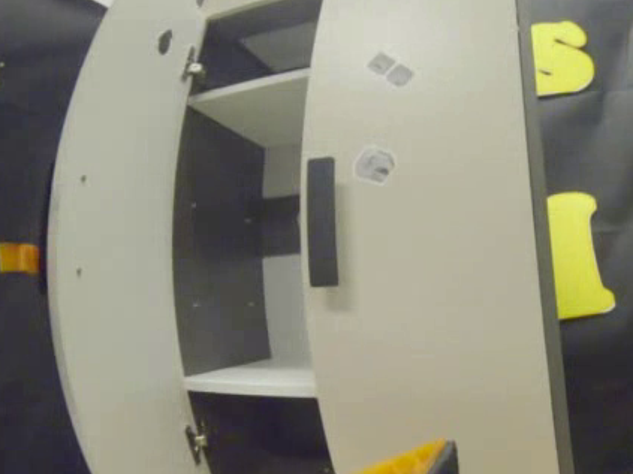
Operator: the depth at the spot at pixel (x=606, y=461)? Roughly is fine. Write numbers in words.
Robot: Eighty-two centimetres
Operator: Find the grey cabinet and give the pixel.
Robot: (x=346, y=217)
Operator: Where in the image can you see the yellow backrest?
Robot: No yellow backrest visible
